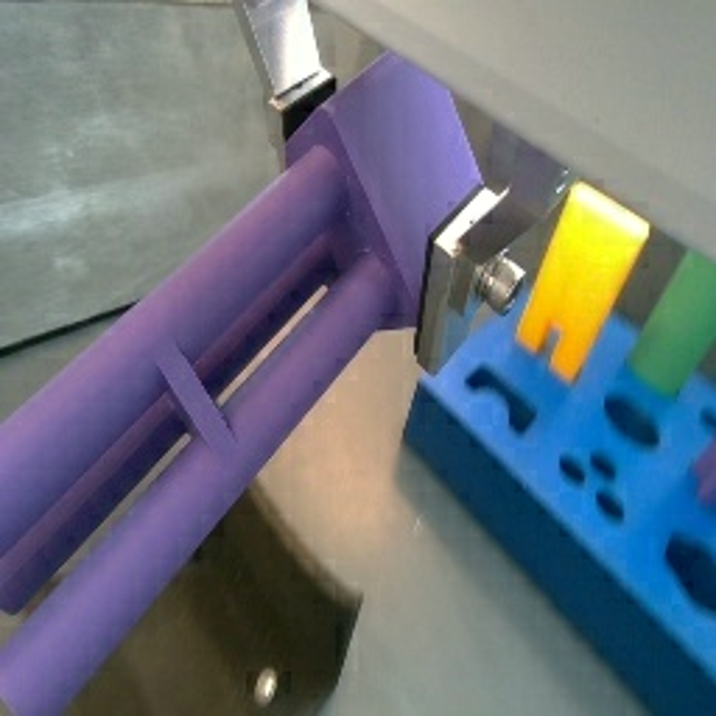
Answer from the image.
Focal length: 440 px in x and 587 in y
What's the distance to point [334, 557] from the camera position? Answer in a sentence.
The z-distance from the camera to point [334, 557] is 11.0 in.
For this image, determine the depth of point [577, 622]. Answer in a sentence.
The scene depth at point [577, 622] is 10.8 in.
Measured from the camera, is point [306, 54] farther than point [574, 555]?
No
